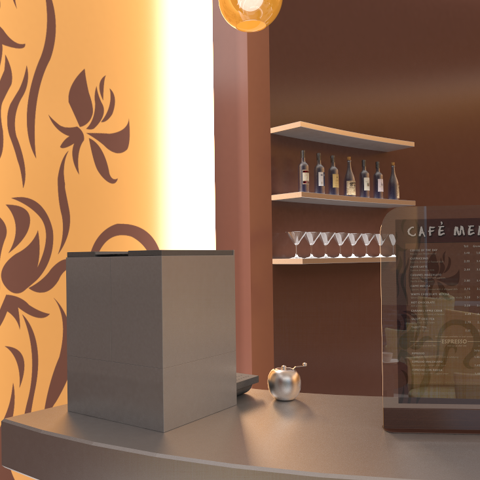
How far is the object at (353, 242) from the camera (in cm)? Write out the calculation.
Edges: (354, 232), (354, 258)
True span ≈ 18.2 cm
Span in the image = 258 - 232 = 26 px
Focal length ≈ 580 px
Depth = focal length · true span / span in the image = 580 · 18.2 / 26 = 406.0 cm
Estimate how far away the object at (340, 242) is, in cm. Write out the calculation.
Edges: (340, 232), (340, 258)
True span ≈ 18.1 cm
Span in the image = 258 - 232 = 26 px
Depth = focal length · true span / span in the image = 580 · 18.1 / 26 = 403.8 cm
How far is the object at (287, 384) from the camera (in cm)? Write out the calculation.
Edges: (305, 362), (276, 399)
True span ≈ 10.8 cm
Span in the image = √((305 - 276)² + (399 - 362)²) = 47 px
Depth = focal length · true span / span in the image = 580 · 10.8 / 47 = 133.3 cm
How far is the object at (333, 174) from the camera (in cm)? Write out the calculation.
Edges: (332, 155), (333, 194)
True span ≈ 27.7 cm
Span in the image = √((333 - 332)² + (194 - 155)²) = 39 px
Depth = focal length · true span / span in the image = 580 · 27.7 / 39 = 411.9 cm
